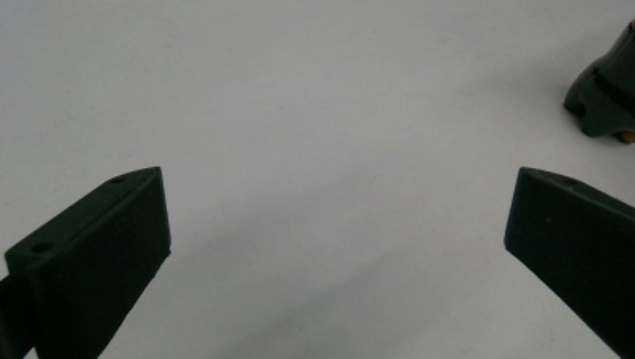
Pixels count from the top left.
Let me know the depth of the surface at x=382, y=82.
Around 246 mm.
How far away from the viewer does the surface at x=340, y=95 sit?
Around 235 mm.
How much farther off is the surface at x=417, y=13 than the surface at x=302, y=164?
Roughly 95 mm farther from the camera.
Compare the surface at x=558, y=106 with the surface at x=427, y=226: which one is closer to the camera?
The surface at x=427, y=226 is closer.
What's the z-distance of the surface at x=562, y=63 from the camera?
The camera is 280 mm from the surface at x=562, y=63.
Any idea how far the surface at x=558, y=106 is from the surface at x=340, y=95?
Around 161 mm.
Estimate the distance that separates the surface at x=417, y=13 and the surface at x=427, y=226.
Straight line: 202 mm.
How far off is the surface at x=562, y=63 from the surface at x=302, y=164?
About 237 mm apart.
